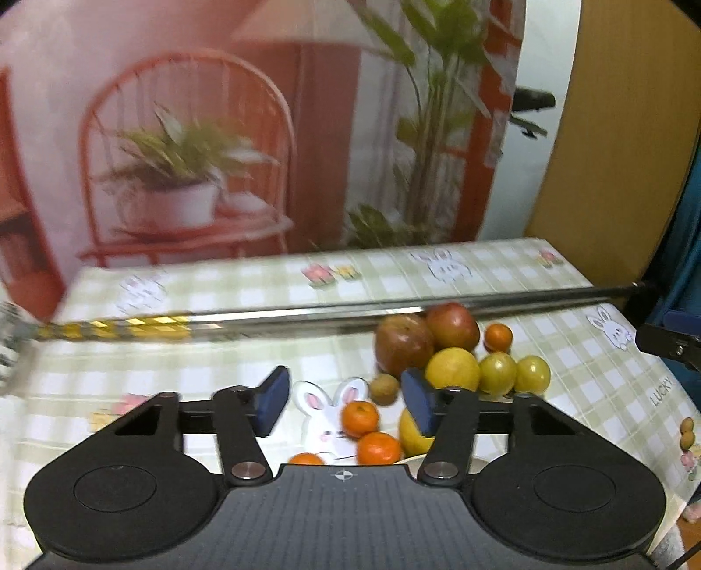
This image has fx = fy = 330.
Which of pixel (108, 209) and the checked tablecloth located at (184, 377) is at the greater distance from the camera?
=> Between the checked tablecloth located at (184, 377) and pixel (108, 209), the one that lies farther from the camera is pixel (108, 209).
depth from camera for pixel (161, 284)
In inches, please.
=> From the viewpoint of this photo, pixel (161, 284) is 16.3 in away.
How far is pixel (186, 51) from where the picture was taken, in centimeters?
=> From the viewpoint of this photo, pixel (186, 51) is 36.5 cm away.
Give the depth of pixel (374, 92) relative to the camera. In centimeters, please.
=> Seen from the camera, pixel (374, 92) lies at a depth of 51.8 cm.
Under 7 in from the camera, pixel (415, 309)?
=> No
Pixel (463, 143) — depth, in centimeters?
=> From the lens, pixel (463, 143) is about 63.3 cm away.
